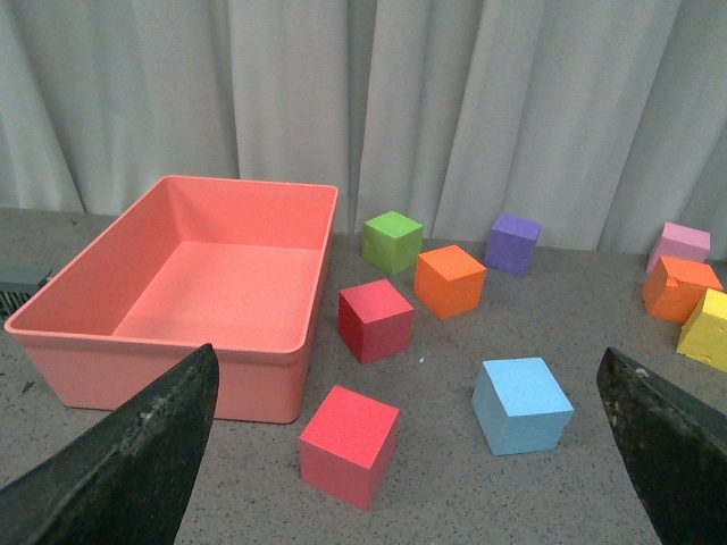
Roughly how far is point (362, 257) from point (701, 439) in the actual scene? Use centimetres. A string stretched from point (362, 257) to point (701, 439) would measure 61.5 cm.
What depth would a depth sensor at the camera report for point (340, 33)? Use centimetres. The camera sees point (340, 33) at a depth of 59.0 cm.
Report the depth value at point (223, 126). Use centimetres. Seen from the camera, point (223, 126) lies at a depth of 68.1 cm.
